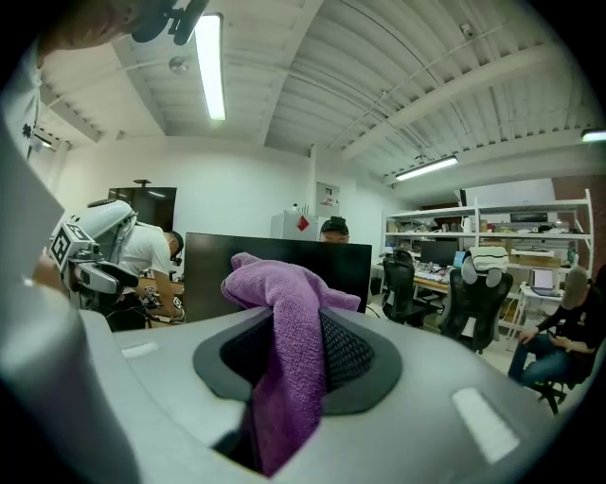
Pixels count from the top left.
the monitor located at (276, 254) camera depth: 0.4 m
the spot at (286, 134) camera depth: 2.0 m
the spot at (180, 285) camera depth: 1.0 m
